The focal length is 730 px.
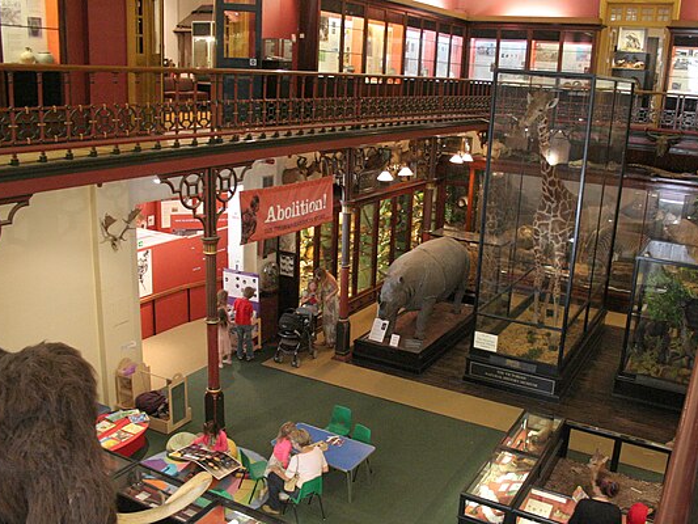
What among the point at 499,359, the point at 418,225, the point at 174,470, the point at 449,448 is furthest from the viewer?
the point at 418,225

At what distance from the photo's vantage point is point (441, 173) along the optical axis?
2065cm

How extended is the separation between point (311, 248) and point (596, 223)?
5717 mm

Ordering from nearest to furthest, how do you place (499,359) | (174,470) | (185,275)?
1. (174,470)
2. (499,359)
3. (185,275)

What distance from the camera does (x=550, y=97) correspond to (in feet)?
38.1

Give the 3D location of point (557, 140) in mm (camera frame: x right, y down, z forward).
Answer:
(3338, -1942, 11716)

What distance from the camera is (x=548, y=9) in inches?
818

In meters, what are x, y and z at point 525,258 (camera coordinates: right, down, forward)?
(3.05, -0.06, 12.62)

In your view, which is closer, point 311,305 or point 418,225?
point 311,305

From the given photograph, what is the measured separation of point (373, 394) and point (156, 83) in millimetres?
6200

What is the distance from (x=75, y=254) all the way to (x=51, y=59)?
8.79 feet

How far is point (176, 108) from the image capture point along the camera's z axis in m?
8.86

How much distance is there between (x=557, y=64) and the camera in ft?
67.5

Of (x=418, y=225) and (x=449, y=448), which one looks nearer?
(x=449, y=448)

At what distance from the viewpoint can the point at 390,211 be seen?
710 inches

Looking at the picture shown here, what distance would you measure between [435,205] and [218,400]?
456 inches

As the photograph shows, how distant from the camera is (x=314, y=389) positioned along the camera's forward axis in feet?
41.2

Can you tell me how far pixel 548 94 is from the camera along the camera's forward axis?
11.6 m

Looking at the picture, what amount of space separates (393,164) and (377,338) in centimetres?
537

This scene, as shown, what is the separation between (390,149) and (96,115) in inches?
398

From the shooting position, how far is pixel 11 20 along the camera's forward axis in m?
8.75

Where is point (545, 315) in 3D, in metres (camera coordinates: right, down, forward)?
(3.33, 0.90, 12.40)

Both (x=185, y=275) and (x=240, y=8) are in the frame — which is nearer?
(x=240, y=8)
